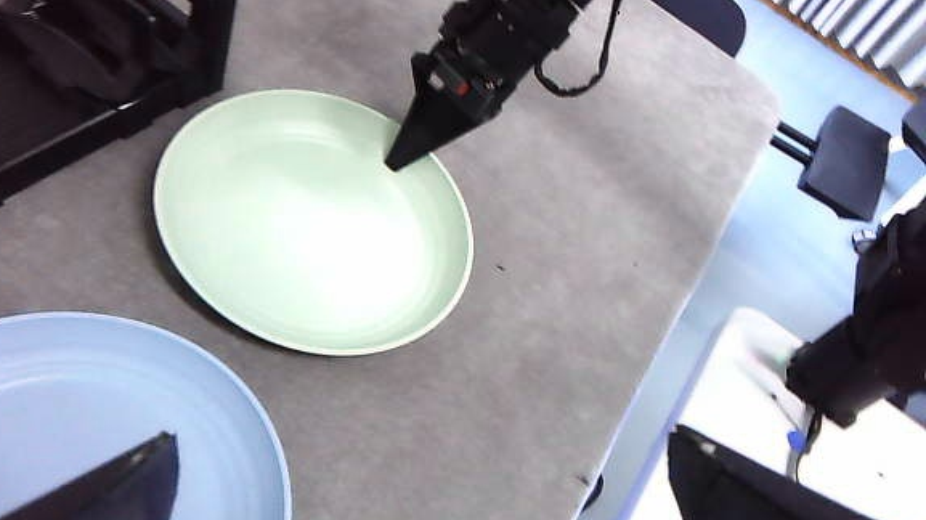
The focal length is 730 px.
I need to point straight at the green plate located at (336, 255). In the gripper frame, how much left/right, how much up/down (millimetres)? It's 58 mm left and 63 mm down in the gripper's frame.
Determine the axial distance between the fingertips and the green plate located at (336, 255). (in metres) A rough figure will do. 0.34 m or so.
